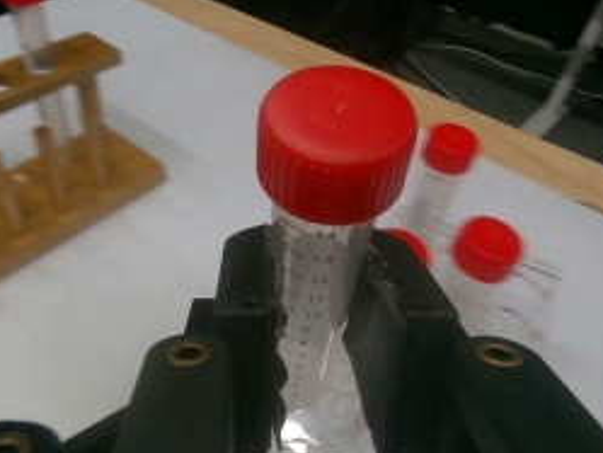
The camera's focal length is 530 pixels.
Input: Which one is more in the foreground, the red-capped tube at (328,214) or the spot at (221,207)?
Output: the red-capped tube at (328,214)
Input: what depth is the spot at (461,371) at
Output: roughly 0.068 metres
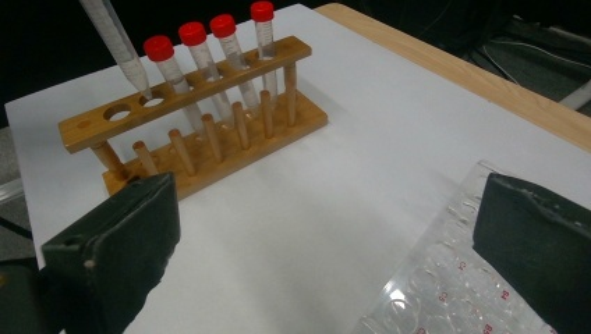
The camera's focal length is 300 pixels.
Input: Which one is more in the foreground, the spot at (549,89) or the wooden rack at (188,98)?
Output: the wooden rack at (188,98)
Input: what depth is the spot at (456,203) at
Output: roughly 0.207 metres
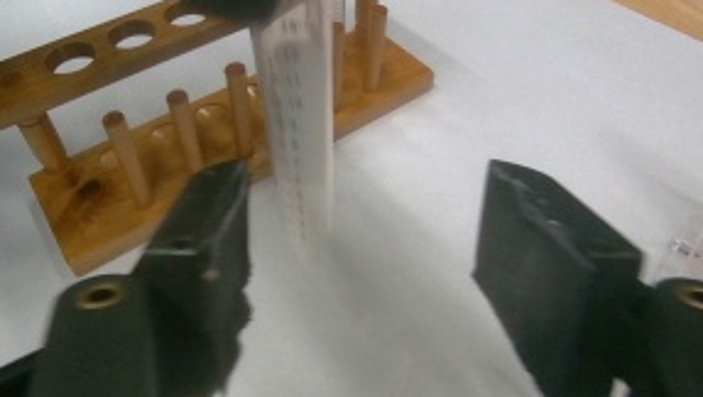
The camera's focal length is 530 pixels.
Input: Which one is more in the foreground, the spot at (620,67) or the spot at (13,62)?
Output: the spot at (13,62)
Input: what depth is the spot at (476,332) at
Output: roughly 0.249 metres
